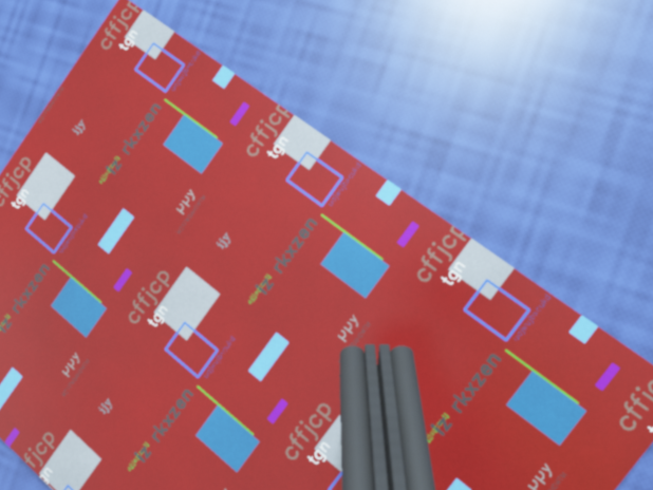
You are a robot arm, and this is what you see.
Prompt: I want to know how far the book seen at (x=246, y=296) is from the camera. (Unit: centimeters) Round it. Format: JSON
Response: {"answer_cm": 15}

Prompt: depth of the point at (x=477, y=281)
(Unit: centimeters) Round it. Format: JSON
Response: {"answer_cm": 14}

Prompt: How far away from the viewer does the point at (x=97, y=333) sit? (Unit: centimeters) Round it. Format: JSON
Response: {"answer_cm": 16}

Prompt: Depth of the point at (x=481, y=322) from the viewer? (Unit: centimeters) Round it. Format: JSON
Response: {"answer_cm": 14}

